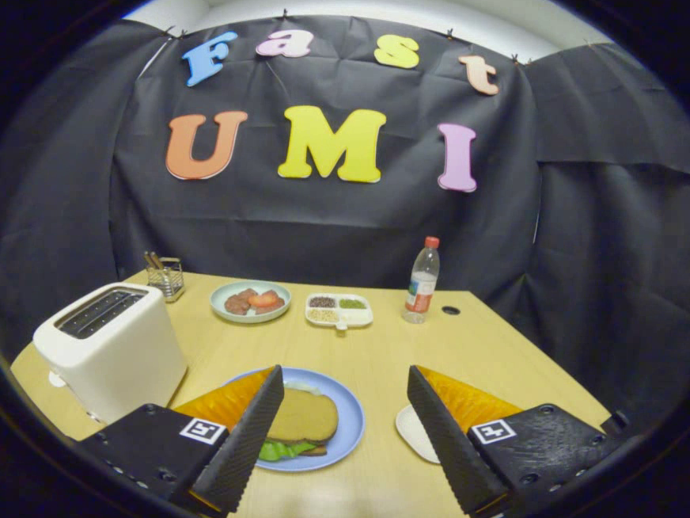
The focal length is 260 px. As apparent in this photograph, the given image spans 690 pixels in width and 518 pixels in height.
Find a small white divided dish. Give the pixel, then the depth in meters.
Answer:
(365, 314), 0.604 meters

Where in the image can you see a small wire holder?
[166,276]

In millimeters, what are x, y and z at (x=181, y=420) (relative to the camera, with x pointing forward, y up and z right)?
(60, -69, -63)

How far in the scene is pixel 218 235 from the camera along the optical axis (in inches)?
33.14

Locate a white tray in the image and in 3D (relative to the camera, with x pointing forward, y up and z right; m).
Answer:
[413, 432], at (0.257, -0.271, 0.089)

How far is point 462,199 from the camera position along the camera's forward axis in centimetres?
89.2

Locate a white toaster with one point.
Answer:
(111, 349)

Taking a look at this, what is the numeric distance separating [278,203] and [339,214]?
22.1 centimetres

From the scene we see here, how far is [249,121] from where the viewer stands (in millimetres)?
758

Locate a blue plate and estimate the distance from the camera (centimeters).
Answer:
(348, 413), 28.5 centimeters

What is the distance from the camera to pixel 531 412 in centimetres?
5.9

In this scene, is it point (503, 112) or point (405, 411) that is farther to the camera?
point (503, 112)

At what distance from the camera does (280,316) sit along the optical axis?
1.898 ft

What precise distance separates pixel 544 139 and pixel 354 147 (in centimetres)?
85.3

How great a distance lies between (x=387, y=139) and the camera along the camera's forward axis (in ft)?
2.69

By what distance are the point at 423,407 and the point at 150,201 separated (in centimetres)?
108.5

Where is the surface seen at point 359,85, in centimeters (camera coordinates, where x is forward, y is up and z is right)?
(75.1, 75.7, 4.6)

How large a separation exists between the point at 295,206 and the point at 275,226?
0.344 ft

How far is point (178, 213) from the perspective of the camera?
79.2 centimetres

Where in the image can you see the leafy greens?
(280, 449)

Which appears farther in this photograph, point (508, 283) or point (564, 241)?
point (508, 283)

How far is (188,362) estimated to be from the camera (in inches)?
14.04

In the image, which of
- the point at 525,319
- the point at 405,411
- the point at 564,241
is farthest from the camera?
the point at 525,319
